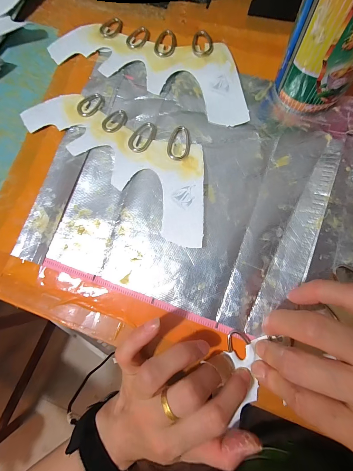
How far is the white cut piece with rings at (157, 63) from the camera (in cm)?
23.5
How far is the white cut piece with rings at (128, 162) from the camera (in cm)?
22.1
